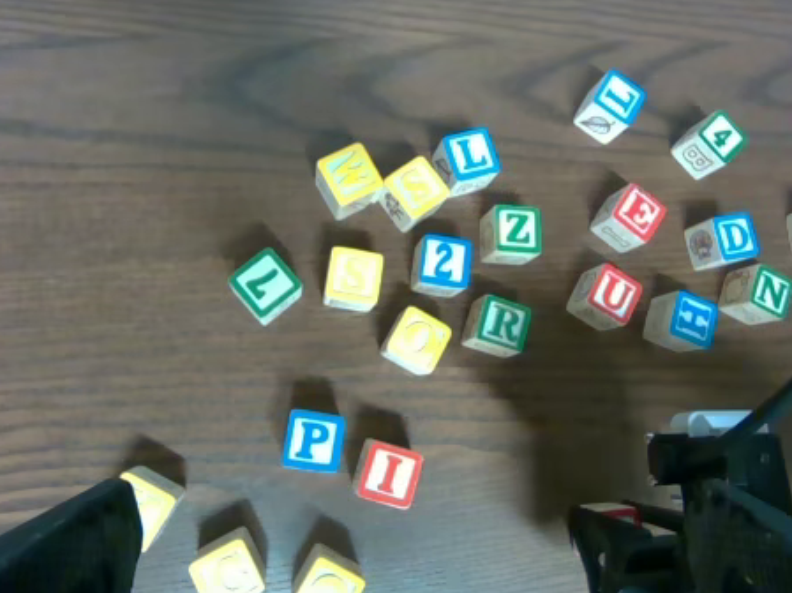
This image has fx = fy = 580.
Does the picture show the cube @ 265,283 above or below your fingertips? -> above
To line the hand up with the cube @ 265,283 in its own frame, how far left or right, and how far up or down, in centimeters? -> 7.9 to the left and 5.4 down
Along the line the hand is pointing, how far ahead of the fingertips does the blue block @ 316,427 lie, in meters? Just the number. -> 0.180
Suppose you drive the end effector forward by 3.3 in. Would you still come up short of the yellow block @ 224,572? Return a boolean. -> true
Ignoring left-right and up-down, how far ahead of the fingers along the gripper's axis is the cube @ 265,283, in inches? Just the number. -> 8.7
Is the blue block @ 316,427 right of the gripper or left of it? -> left
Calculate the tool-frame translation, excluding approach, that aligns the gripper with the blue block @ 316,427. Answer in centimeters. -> 4.9 to the left and 12.1 down
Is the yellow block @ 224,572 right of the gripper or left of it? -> left
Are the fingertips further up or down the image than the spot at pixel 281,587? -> up
